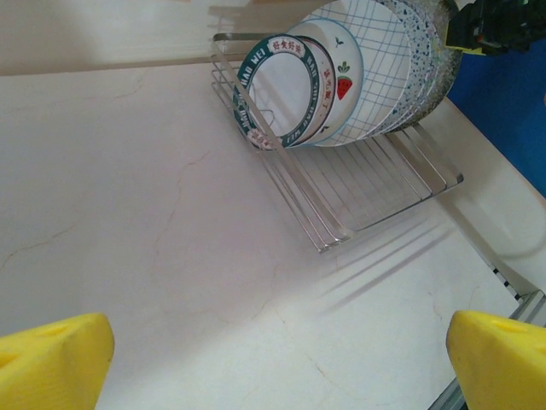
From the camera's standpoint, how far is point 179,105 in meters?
0.59

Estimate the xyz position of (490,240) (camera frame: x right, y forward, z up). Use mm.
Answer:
(464, 709, -76)

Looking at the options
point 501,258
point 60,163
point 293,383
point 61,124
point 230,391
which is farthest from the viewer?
point 501,258

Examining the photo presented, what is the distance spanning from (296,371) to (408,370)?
17.2cm

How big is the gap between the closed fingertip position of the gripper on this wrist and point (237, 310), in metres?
0.36

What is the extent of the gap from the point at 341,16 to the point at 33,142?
0.52 m

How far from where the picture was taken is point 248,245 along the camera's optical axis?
48.9 centimetres

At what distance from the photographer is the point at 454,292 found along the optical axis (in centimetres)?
58.0

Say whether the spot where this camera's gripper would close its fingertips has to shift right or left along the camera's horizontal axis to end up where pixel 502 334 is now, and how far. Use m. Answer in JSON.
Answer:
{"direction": "right", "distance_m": 0.050}

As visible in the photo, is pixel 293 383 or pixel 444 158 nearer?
pixel 293 383

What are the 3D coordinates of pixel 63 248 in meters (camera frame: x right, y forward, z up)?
(-0.252, 0.399, -0.052)

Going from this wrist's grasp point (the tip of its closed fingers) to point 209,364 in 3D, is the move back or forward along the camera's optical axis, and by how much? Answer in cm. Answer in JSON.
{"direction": "forward", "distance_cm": 29.4}

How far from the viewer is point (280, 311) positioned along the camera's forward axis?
45.2 cm

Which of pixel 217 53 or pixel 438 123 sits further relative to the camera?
pixel 438 123

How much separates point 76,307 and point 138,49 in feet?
1.48

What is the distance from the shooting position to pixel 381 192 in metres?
0.65

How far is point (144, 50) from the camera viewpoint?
60.3 centimetres

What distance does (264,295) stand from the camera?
17.97 inches

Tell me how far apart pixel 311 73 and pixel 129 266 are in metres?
0.37

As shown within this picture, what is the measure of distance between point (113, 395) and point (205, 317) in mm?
122

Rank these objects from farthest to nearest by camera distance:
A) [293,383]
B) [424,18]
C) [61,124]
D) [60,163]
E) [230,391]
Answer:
[424,18] > [61,124] > [60,163] > [293,383] > [230,391]

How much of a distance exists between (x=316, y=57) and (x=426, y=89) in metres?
0.17

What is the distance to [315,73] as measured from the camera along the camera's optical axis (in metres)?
0.50

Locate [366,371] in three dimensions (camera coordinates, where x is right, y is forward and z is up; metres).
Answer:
(0.125, 0.449, -0.224)

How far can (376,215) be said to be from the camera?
61.3 cm

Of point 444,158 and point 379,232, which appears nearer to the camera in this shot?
point 379,232

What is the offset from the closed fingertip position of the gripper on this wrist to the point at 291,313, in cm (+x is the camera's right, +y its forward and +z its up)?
(2.3, 36.3, -11.4)
